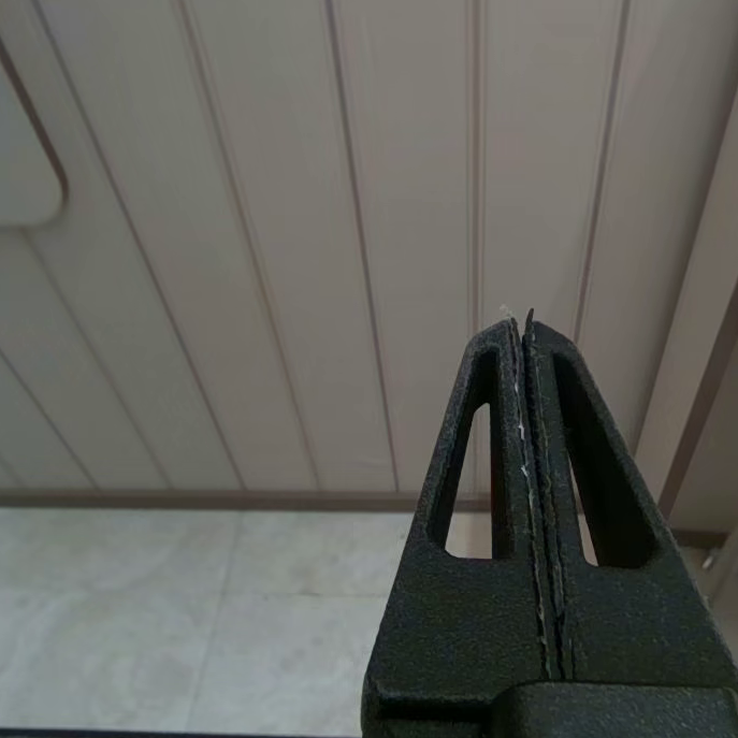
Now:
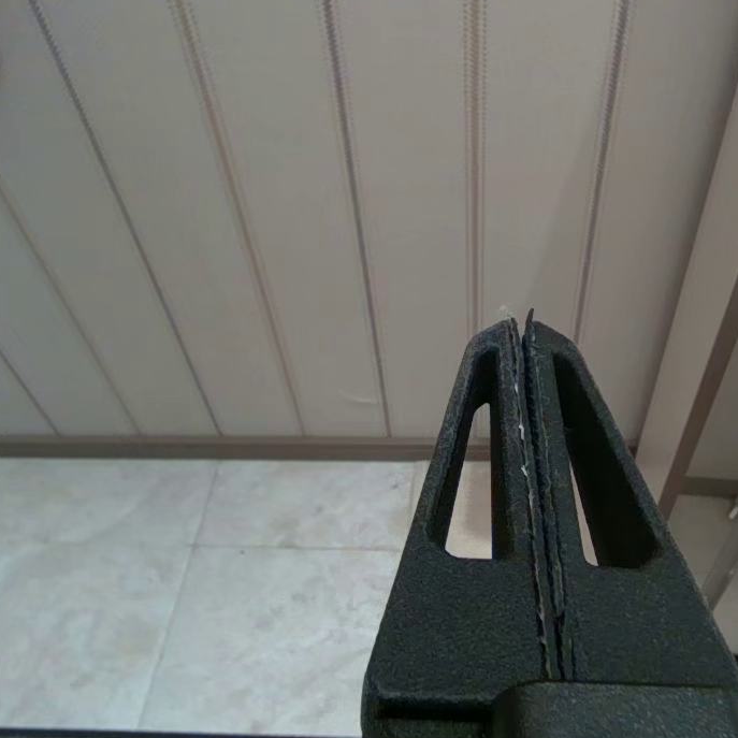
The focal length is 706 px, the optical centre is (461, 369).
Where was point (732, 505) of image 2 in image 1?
[706, 555]
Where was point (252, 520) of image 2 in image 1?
[274, 569]
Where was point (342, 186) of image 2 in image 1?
[360, 294]
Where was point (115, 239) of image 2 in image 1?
[159, 333]
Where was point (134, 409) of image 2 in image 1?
[168, 468]
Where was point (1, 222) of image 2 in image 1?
[60, 320]
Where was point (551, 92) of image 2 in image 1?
[541, 226]
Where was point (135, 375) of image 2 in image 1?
[170, 441]
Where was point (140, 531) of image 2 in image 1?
[173, 579]
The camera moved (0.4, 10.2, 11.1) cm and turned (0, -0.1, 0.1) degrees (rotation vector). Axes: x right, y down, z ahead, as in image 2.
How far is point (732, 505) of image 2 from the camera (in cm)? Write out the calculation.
Match in image 1: (706, 555)
Lens distortion: small
Corrected for the turn = (706, 555) rotated by (0, 0.1, -0.1) degrees = (708, 555)
Shift in y = 555 - 505 = 50 px
Pixels from centre = 555 - 369 = 186 px
Depth = (focal length * move down - pixels from centre * move ahead) / shift = (706 * 10.2 - 186 * 11.1) / 50 = (7201.2 - 2064.6) / 50 = 5136.6 / 50 = 102.7 cm
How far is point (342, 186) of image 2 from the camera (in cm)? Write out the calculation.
Match in image 1: (360, 294)
Lens distortion: small
Corrected for the turn = (360, 294) rotated by (0, 0.1, -0.1) degrees = (361, 294)
Shift in y = 294 - 186 = 108 px
Pixels from centre = 294 - 369 = -75 px
Depth = (focal length * move down - pixels from centre * move ahead) / shift = (706 * 10.2 - (-75) * 11.1) / 108 = (7201.2 - (-832.5)) / 108 = 8033.7 / 108 = 74.4 cm
